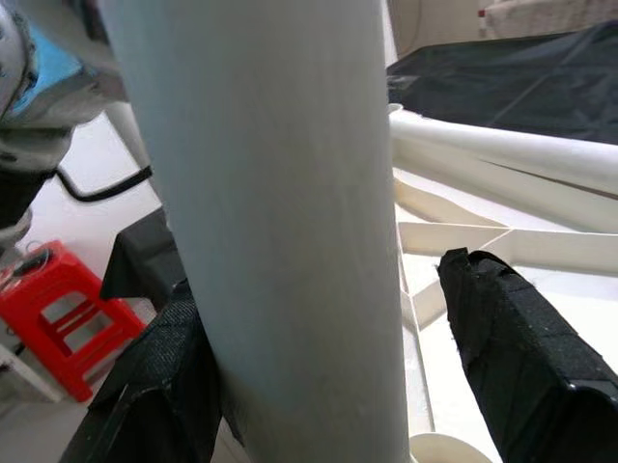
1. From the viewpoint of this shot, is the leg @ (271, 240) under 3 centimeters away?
no
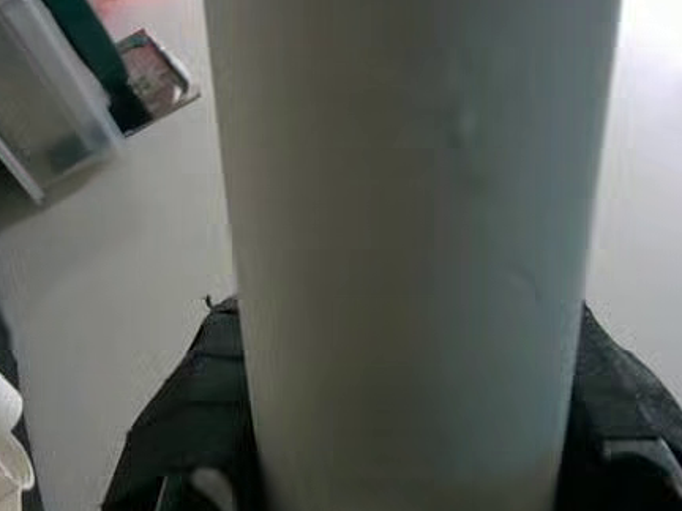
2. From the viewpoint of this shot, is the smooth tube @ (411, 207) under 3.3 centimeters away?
no
